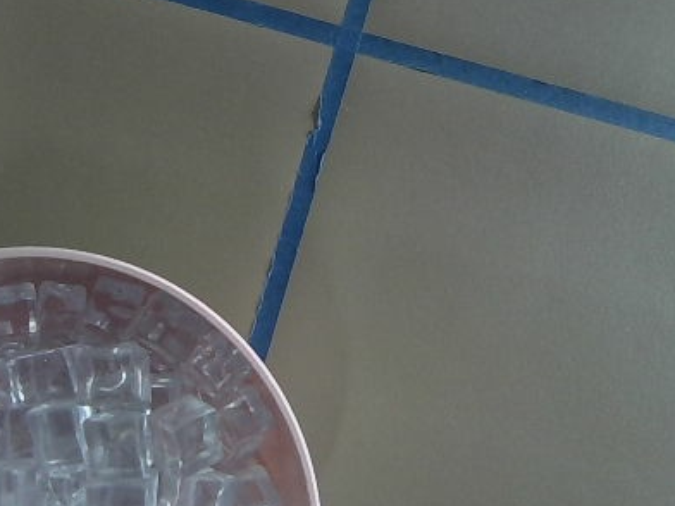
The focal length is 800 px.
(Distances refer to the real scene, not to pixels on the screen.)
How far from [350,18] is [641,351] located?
0.666ft

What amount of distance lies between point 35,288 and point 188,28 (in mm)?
138

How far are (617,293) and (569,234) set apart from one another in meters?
0.035

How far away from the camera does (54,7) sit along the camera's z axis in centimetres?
36.0

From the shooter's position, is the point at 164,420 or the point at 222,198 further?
the point at 222,198

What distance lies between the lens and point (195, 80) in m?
0.364

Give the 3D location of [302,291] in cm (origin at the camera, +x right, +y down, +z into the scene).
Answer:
(-1.7, 1.8, 37.0)

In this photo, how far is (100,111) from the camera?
0.363m

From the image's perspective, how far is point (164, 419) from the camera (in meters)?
0.313

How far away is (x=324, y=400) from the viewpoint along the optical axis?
374 mm

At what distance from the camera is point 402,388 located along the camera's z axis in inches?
14.73

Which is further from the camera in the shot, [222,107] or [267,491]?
[222,107]

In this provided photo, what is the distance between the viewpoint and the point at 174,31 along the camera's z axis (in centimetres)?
36.2

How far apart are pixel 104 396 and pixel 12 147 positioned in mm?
133

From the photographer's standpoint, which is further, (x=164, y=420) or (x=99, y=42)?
(x=99, y=42)

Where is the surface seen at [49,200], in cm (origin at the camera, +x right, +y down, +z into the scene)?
(-13.5, -2.5, 36.5)

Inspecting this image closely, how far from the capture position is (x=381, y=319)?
1.221ft

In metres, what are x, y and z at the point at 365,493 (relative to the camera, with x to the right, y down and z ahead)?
(0.013, 0.112, 0.376)

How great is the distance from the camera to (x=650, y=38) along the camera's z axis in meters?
0.369

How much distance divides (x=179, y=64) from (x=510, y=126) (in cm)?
15.5

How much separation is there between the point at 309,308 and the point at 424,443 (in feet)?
0.270
